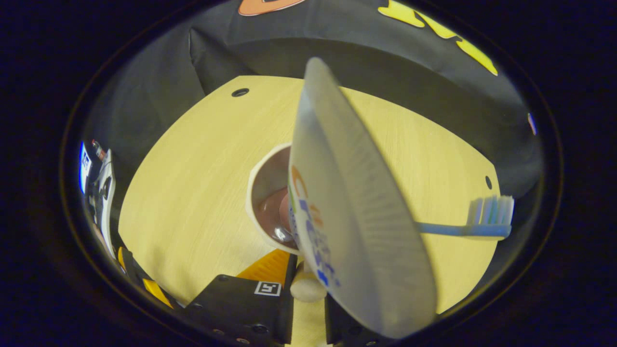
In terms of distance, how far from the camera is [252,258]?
183 mm

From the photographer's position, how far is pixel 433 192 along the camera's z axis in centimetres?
23.0

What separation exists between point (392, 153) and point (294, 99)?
270 mm

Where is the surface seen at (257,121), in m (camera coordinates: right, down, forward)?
(-0.116, -0.141, 0.303)

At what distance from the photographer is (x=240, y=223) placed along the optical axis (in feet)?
0.679

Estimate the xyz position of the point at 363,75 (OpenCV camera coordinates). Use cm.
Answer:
(14.5, -31.4, 31.0)

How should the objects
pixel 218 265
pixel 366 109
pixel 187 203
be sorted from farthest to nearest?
pixel 366 109
pixel 187 203
pixel 218 265

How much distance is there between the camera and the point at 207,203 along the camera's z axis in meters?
0.219

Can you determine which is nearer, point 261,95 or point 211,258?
point 211,258

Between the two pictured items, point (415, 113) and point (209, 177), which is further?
point (415, 113)

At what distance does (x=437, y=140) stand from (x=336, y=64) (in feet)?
1.174

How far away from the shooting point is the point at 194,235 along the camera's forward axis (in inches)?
7.51

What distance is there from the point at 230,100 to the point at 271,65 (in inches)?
7.56

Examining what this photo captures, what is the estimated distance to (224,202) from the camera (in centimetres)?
22.1

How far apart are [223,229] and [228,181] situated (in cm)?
9.1

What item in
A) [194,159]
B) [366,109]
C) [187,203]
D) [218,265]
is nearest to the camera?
[218,265]

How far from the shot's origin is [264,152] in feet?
0.866

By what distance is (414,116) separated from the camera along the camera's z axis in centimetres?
33.4

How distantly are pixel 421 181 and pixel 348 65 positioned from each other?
368 mm

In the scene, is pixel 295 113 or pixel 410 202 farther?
pixel 295 113

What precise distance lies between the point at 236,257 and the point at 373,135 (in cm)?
35.0

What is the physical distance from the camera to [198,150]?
0.884 feet

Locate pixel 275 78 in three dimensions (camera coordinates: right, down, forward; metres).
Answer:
(-0.115, -0.373, 0.403)
